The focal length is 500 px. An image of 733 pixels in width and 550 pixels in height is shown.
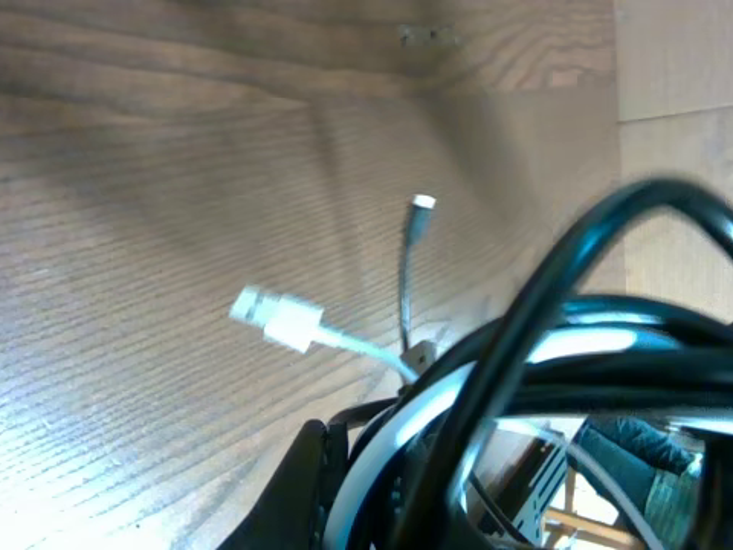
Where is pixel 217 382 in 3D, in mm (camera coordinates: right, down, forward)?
(-76, 55, 253)

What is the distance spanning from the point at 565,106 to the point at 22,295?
0.604 meters

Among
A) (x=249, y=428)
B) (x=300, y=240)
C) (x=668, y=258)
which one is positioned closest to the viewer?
(x=249, y=428)

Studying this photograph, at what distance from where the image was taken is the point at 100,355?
20.9cm

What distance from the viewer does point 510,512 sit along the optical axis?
48.2cm

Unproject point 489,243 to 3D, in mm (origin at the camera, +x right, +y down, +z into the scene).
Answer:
(116, -30, 471)

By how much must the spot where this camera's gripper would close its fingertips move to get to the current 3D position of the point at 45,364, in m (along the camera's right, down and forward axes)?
(-0.125, 0.002, 0.098)

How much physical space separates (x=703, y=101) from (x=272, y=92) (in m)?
0.705

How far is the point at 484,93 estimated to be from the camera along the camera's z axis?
1.488 ft

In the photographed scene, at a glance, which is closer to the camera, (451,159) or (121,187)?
(121,187)

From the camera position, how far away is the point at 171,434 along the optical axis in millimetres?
235

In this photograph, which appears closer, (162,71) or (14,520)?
(14,520)

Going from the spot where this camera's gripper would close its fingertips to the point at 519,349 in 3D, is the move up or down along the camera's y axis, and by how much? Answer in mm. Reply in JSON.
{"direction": "up", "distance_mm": 23}

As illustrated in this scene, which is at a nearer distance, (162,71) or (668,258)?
(162,71)

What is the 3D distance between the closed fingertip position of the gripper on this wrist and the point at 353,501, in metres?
0.019

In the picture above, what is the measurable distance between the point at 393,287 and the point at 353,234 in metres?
0.058

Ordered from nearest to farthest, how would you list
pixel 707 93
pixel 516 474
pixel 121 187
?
pixel 121 187 → pixel 516 474 → pixel 707 93

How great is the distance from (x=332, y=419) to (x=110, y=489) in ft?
0.426

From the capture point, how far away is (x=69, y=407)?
20.1 centimetres

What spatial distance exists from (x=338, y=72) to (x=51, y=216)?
0.621ft

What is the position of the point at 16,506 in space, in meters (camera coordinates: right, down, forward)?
(-0.135, 0.089, 0.187)

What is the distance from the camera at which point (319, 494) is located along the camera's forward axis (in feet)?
0.247

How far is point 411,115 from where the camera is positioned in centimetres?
36.9

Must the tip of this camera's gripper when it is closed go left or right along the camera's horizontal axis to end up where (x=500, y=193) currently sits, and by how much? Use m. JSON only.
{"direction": "right", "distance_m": 0.132}

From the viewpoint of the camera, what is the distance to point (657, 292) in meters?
0.824

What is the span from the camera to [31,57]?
185 mm

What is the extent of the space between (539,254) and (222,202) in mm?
414
